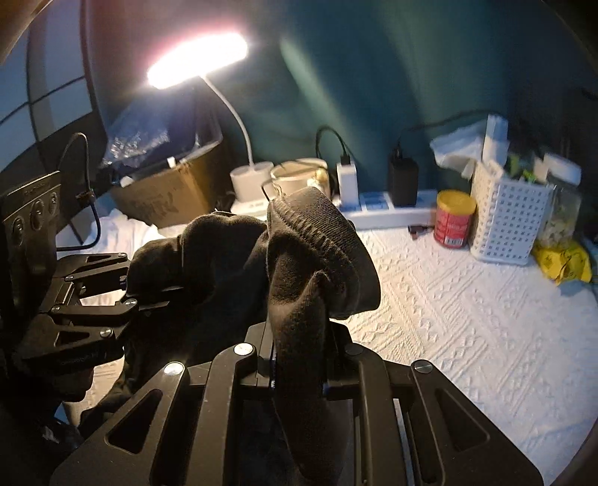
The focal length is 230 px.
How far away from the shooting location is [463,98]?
183mm

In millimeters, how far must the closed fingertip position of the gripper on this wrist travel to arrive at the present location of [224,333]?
50

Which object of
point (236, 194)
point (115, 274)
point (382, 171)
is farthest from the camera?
point (236, 194)

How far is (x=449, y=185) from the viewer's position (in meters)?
0.285

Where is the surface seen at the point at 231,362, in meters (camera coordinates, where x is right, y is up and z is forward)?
(-0.022, -0.041, 0.071)

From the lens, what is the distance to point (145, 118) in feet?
1.093

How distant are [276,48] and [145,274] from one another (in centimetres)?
32.2

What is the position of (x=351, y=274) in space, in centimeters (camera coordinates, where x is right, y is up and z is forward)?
(2.2, -1.2, 8.8)

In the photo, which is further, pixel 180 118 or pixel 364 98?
pixel 180 118

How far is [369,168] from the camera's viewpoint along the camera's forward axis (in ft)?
1.094

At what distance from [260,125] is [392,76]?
0.248 m

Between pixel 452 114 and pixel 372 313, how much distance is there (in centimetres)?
26.6

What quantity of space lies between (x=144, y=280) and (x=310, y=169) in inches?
11.95

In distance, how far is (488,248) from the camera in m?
0.215

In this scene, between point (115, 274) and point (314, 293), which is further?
point (115, 274)

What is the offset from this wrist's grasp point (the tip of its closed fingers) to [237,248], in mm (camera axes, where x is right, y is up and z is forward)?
(-35, 34, 0)

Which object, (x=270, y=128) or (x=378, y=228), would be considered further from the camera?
(x=270, y=128)

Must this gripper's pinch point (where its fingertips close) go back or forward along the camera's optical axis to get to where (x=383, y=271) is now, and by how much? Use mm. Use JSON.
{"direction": "forward", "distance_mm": 134}

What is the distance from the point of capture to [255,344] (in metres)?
0.084

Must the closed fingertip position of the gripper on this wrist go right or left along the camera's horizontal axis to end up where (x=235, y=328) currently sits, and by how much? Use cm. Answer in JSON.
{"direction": "left", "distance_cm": 3.8}

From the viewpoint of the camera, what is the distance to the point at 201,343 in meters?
0.131

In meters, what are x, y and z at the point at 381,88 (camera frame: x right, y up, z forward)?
(0.114, 0.208, 0.240)

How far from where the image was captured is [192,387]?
62 mm

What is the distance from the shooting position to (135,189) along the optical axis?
0.408 metres

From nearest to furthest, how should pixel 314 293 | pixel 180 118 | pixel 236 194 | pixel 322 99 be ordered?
pixel 314 293
pixel 322 99
pixel 180 118
pixel 236 194

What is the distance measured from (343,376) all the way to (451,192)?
0.981ft

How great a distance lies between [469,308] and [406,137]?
0.237m
